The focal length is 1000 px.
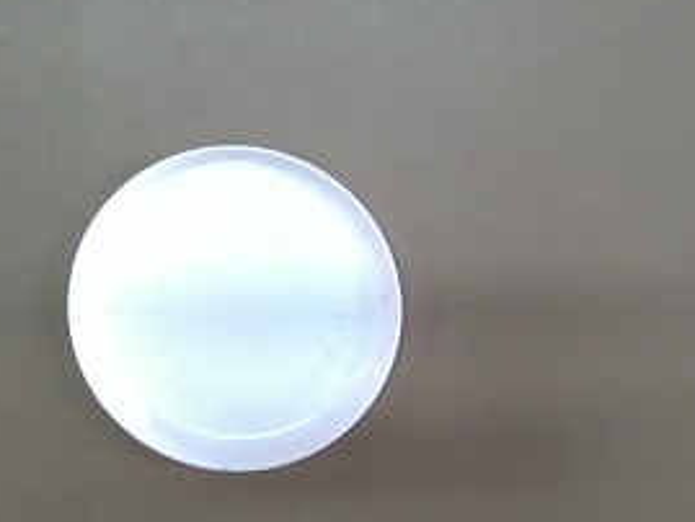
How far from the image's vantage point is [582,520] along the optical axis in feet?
1.958

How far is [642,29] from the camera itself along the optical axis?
0.556 meters

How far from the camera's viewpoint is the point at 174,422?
578mm

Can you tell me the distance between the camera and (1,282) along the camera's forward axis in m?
0.571

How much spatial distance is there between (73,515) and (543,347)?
296mm

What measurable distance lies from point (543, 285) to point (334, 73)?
16.9cm

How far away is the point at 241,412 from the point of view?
1.898 feet

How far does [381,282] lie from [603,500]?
191mm

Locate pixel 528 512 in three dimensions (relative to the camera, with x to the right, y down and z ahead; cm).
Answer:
(10.9, 15.2, 59.6)

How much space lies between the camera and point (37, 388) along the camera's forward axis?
0.581 metres

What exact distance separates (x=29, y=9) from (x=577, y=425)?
0.390 meters

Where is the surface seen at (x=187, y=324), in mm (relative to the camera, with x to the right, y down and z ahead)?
(-92, 37, 573)

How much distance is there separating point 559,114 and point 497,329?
12.7cm

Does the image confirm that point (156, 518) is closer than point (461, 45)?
No

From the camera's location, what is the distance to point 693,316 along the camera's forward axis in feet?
1.903

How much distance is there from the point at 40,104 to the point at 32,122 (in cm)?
1.1

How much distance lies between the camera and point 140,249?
56.7cm

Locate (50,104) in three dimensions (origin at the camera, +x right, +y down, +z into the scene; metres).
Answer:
(-0.164, -0.086, 0.557)

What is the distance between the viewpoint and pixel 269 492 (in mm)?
591
